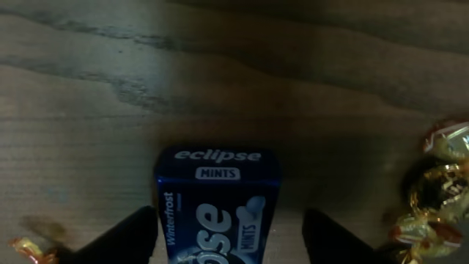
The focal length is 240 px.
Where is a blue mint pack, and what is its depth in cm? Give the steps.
Position in the image: (218, 182)
Endpoints: (158, 204), (275, 204)
Apparent size = 275 - 158 = 117 px
Real size ≈ 3.5 cm
Depth = focal length * real size / apparent size = 240 * 3.5 / 117 = 7.2 cm
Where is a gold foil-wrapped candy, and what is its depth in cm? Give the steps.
Position in the image: (438, 196)
Endpoints: (438, 166), (438, 221)
Apparent size = 221 - 166 = 55 px
Real size ≈ 2.2 cm
Depth = focal length * real size / apparent size = 240 * 2.2 / 55 = 9.6 cm
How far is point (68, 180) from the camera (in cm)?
9.5
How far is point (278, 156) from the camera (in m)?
0.093
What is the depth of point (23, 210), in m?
0.101
